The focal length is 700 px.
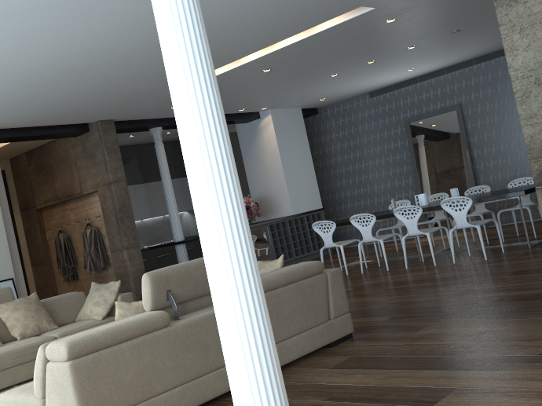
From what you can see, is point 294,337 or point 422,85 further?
point 422,85

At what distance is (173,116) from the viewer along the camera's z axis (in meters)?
11.6

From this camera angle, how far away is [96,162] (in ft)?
34.8

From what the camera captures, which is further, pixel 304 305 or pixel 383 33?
pixel 383 33

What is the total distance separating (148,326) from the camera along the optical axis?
14.1ft

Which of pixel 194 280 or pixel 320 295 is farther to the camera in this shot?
pixel 320 295

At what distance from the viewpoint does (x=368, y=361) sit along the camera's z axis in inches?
192

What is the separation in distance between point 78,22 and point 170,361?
9.61 ft

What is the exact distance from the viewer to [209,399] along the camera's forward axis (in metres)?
4.55

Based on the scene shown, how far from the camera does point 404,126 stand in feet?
44.1

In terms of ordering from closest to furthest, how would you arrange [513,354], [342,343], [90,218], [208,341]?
[513,354], [208,341], [342,343], [90,218]

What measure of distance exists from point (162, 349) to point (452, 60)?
9.20 m

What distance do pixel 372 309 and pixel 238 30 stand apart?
121 inches

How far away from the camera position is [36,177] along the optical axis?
38.9ft

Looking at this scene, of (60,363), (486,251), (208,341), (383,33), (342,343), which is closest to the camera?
(60,363)

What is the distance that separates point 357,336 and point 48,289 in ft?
25.7

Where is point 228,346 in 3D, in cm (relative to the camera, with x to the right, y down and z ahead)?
(-14, 47, 231)

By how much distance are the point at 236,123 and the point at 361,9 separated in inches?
249

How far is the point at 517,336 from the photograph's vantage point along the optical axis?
4.71m

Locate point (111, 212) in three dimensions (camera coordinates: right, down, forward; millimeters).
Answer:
(-2406, 142, 10508)

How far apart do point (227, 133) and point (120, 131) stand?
9.27 m

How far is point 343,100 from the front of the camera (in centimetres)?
1431

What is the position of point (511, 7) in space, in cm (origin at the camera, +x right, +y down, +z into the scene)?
(127, -103, 367)
